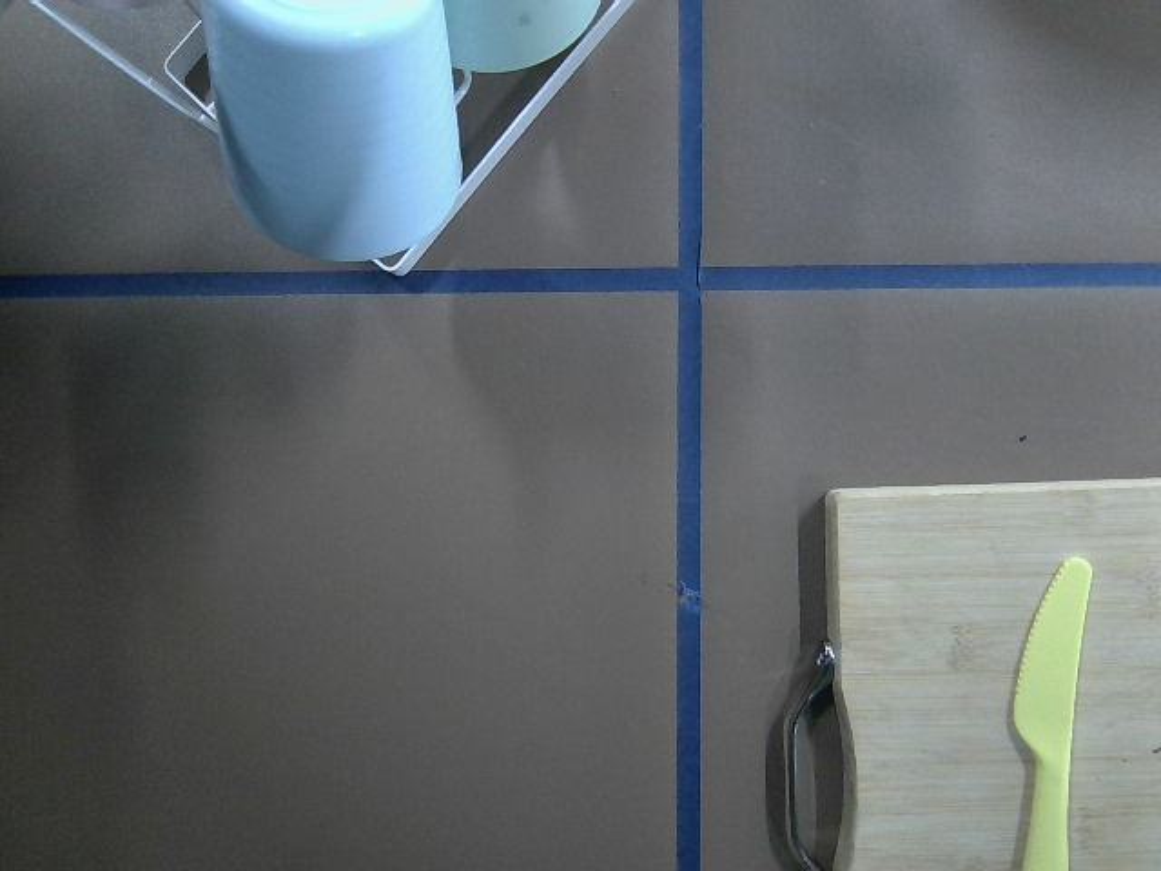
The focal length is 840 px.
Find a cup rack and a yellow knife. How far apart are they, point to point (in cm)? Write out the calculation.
Cup rack: at (187, 49), depth: about 34.5 cm
Yellow knife: at (1049, 663), depth: about 32.9 cm
Difference in the image plane: about 42.4 cm
Depth difference = 34.5 - 32.9 = 1.6 cm
Straight-line distance = sqrt(difference in the image plane^2 + depth difference^2) = sqrt(42.4^2 + 1.6^2) = 42.4 cm
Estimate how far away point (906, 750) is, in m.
0.334
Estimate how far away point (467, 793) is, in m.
0.355
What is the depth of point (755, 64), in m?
0.345
